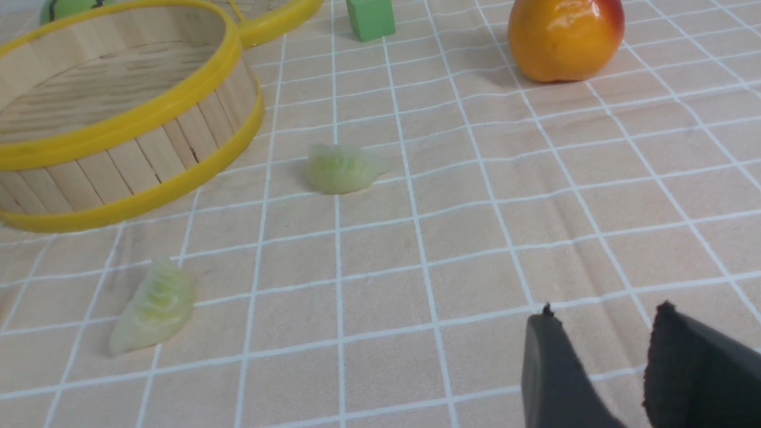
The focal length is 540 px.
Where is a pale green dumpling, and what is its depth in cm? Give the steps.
Pixel: (345, 168)
Opposite edges: (307, 168), (389, 171)
Apparent size = √((389 − 307)² + (171 − 168)²) = 82 px
Actual size ≈ 5.4 cm
Depth = focal length × actual size ÷ apparent size = 540 × 5.4 ÷ 82 = 35.6 cm
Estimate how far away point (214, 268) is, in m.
0.320
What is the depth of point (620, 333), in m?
0.249
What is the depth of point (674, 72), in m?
0.392
